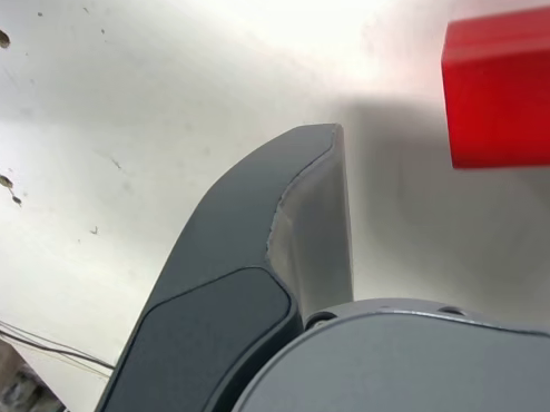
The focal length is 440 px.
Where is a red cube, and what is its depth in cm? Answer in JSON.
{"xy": [516, 86], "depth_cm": 12.9}
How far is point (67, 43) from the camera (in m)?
0.211
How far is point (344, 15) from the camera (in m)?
0.168
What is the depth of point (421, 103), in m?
0.181
